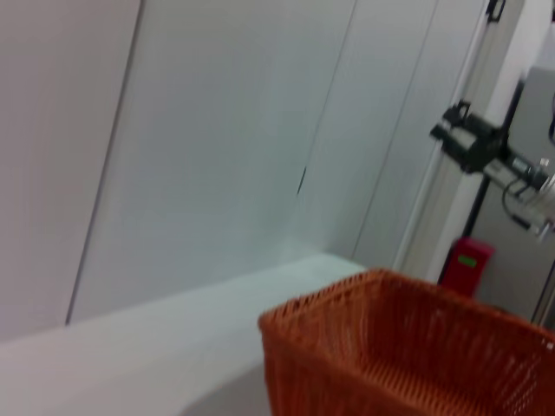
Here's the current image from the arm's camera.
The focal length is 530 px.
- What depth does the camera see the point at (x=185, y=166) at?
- about 0.614 metres
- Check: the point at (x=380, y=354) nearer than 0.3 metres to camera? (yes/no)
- no
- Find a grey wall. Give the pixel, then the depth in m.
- (x=218, y=147), 0.650 metres
